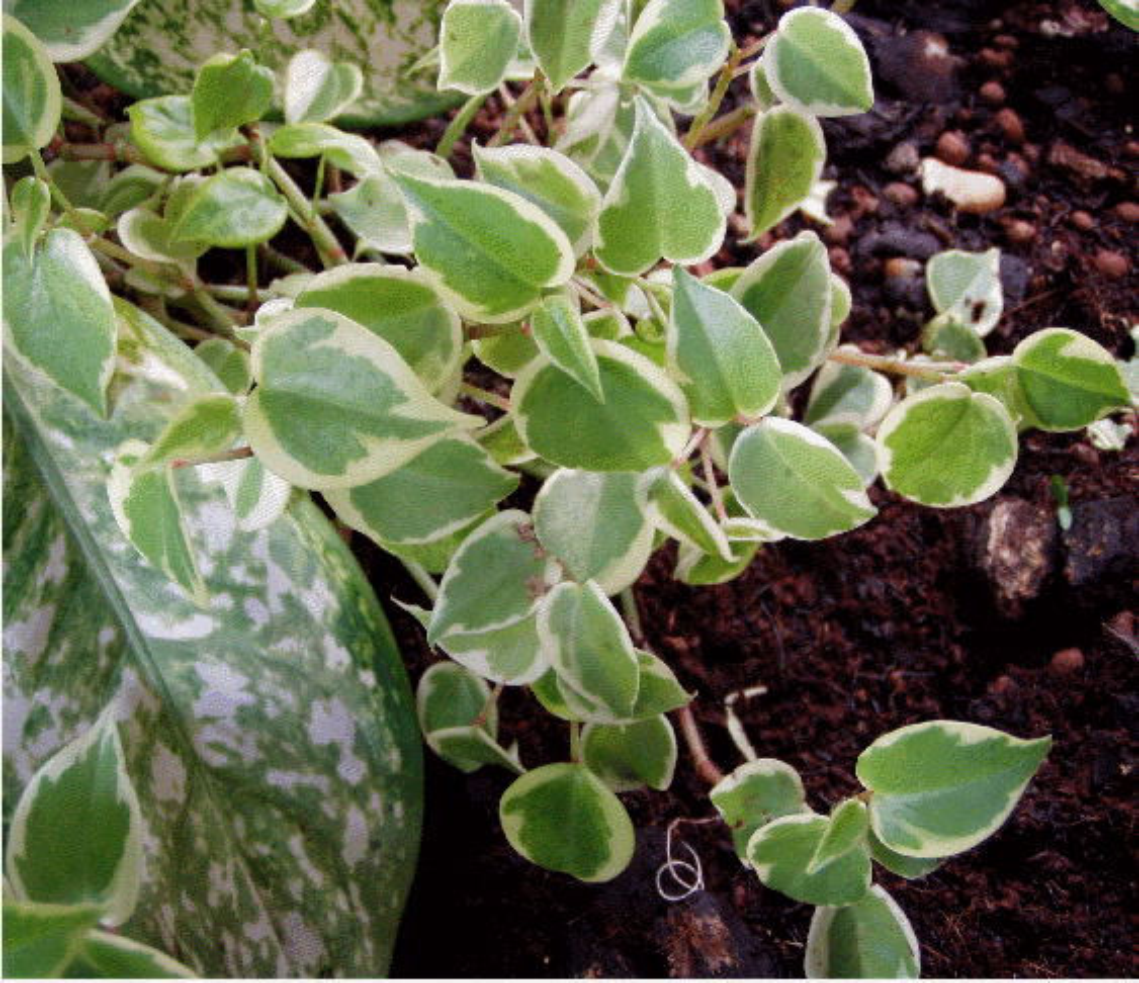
**For my lab report, what is the width of the leaf with white margin seen at (338, 403)?**
1.3 in

**What's the distance from my viewpoint to the leaf with white margin seen at (338, 403)?**
10.4 in

